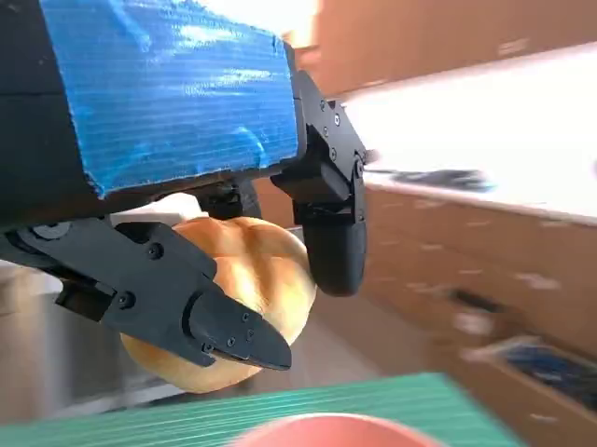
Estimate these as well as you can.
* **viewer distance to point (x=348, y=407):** 0.4 m
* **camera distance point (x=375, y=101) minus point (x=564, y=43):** 1.2 m
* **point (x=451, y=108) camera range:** 2.1 m
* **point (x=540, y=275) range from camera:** 1.6 m
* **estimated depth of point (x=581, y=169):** 1.6 m
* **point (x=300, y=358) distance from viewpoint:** 1.7 m
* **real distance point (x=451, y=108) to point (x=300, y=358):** 1.6 m
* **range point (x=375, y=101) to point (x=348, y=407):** 2.6 m
